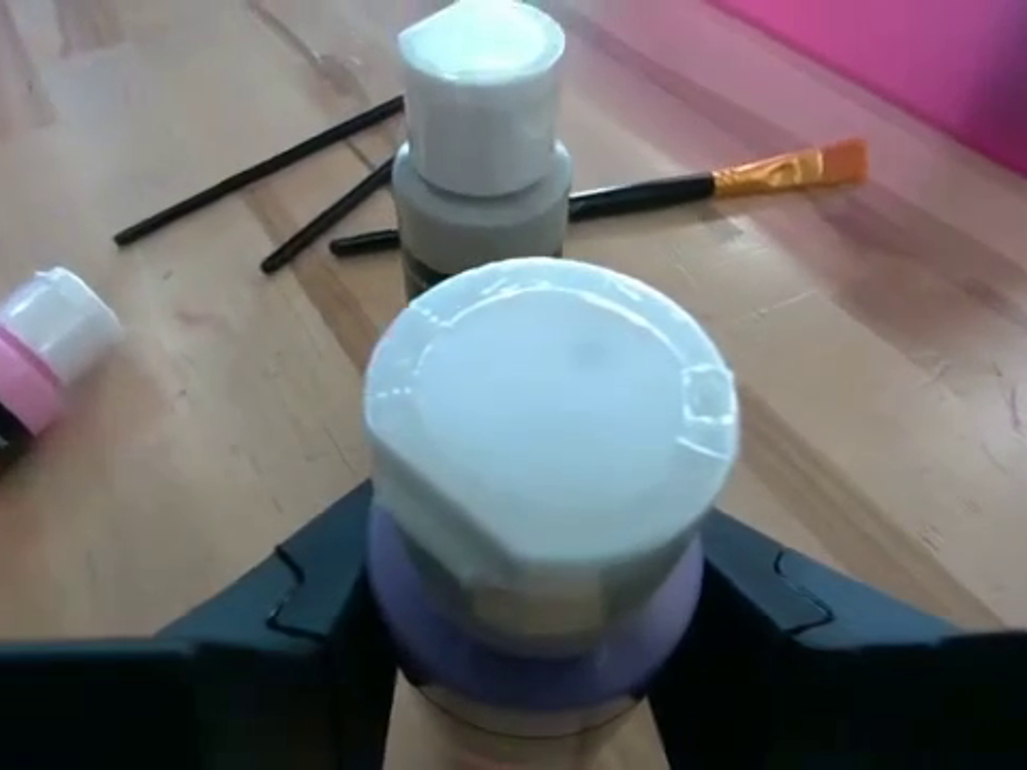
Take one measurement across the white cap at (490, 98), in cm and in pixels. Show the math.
Physical size ≈ 2.4 cm
Endpoints: (405, 98), (557, 98)
Size in pixels = 557 - 405 = 152 px
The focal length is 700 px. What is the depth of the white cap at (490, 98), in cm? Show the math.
Depth = focal length × physical size / size in pixels = 700 × 2.4 / 152 = 11.1 cm
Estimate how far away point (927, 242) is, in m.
0.220
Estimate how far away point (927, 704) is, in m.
0.046
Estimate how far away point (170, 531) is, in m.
0.168
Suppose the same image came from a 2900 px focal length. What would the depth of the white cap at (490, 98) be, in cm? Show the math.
Depth = focal length × physical size / size in pixels = 2900 × 2.4 / 152 = 45.8 cm
